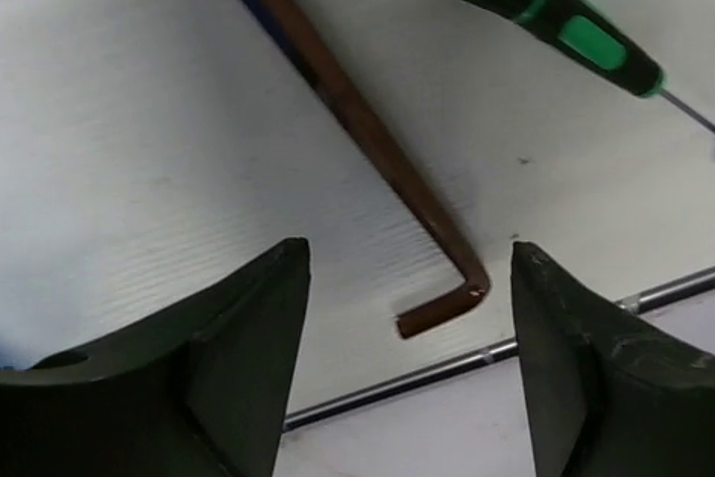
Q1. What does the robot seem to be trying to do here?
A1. It seems to be lining up its gripper to pick up the bent brown rod.

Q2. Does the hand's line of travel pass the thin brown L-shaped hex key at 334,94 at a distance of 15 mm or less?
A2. no

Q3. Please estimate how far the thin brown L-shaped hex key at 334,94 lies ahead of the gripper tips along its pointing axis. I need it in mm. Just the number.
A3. 23

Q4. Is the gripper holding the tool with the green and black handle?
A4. No, it isn't

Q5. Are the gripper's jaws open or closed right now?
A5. Open

